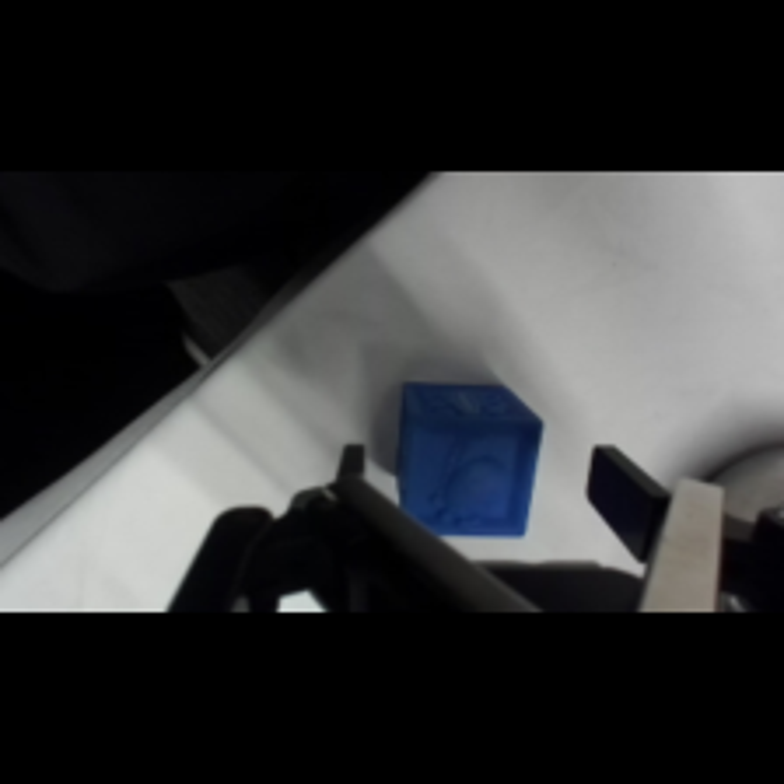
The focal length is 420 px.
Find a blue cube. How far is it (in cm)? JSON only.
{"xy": [470, 456], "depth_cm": 17.6}
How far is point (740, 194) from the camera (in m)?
0.195
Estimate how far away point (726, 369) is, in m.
0.218
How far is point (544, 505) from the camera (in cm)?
23.7
